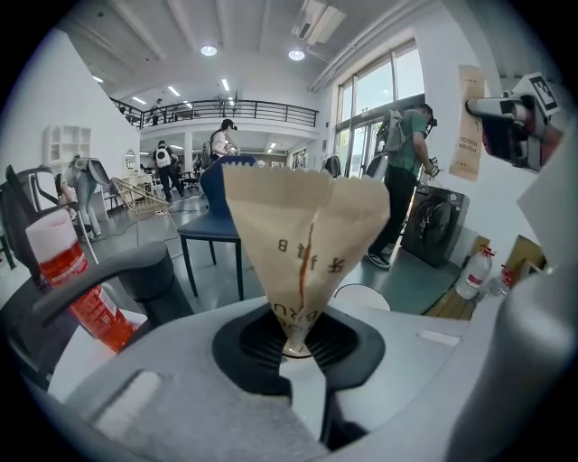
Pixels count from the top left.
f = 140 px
<question>Pixel column 193, row 199 — depth? Answer in meters. Leave out the unit.</question>
<answer>3.04</answer>
<question>Need to know if pixel column 359, row 148 is further from the camera than pixel column 407, row 194.</question>
<answer>yes</answer>
<question>Distance of pixel column 281, row 121 from the lens? Answer in meters. Leave out the unit.</question>
<answer>4.37</answer>
<question>At what distance from the camera does pixel column 367, row 153 appear? Answer in meters. Leave out the unit.</question>
<answer>3.22</answer>
<question>I'd like the distance from the camera to pixel column 312, row 160. Answer in meters. Leave out the unit.</question>
<answer>5.30</answer>
<question>Need depth of pixel column 241, row 112 from the camera. Answer in meters. Leave out the unit.</question>
<answer>4.12</answer>
